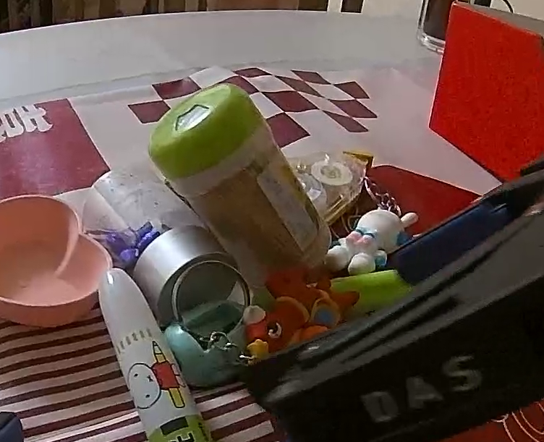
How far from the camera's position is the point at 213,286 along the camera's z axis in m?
0.197

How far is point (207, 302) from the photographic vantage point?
0.195 metres

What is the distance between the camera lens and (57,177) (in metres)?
0.287

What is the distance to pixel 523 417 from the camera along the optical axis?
0.201 meters

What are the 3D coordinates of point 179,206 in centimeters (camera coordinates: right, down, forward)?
(-3.7, -0.6, 21.7)

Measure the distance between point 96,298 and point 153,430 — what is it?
6.6 cm

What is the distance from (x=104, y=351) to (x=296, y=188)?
0.099 m

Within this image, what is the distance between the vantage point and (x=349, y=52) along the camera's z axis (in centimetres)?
56.3

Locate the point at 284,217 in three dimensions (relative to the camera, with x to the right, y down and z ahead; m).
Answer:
(0.005, -0.001, 0.212)

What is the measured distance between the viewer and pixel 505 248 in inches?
4.05

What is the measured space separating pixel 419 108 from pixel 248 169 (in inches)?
12.10

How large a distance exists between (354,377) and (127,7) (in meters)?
1.925

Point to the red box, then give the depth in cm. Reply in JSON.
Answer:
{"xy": [515, 100], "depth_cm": 34.7}

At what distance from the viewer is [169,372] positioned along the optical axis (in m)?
0.162

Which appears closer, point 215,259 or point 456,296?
point 456,296

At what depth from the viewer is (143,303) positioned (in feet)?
0.616

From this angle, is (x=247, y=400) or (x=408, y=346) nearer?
(x=408, y=346)

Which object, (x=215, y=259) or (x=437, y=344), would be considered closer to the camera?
(x=437, y=344)
